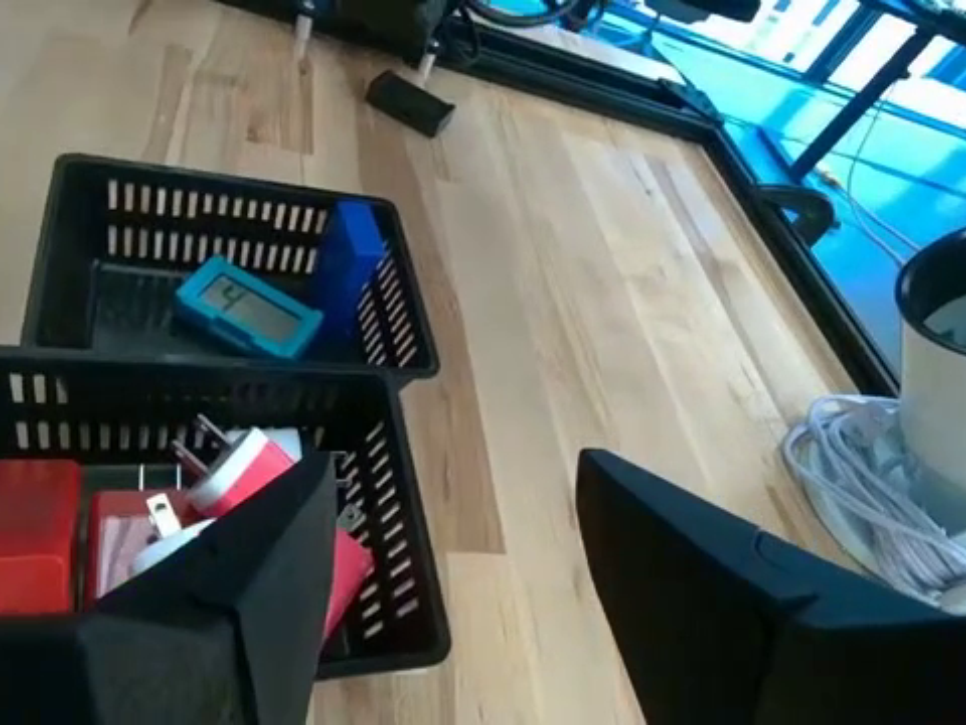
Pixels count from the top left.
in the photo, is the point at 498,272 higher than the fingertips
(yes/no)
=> yes
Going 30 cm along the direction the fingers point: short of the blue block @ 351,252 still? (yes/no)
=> no
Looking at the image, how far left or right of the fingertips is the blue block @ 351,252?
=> left 3.6 cm
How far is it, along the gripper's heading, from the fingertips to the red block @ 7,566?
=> 3.7 cm
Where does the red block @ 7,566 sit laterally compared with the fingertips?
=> left 11.1 cm
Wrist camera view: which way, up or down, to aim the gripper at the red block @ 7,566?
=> down
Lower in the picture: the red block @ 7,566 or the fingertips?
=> the red block @ 7,566
